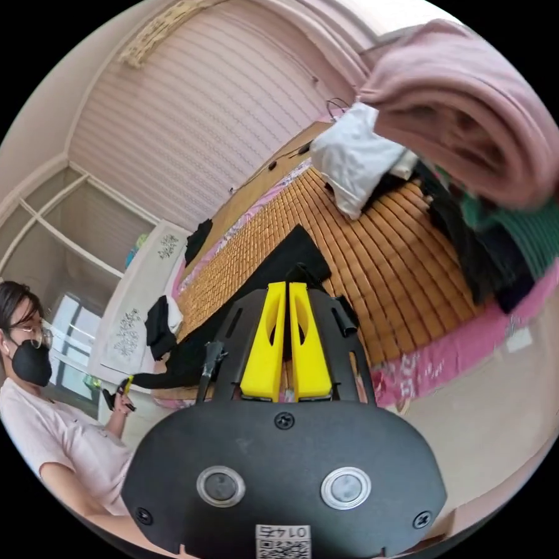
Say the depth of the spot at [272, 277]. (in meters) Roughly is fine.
About 0.54 m from the camera.
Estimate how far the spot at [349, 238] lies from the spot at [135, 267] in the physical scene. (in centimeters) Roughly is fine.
About 193 cm apart.
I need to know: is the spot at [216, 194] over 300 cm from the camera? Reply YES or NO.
NO
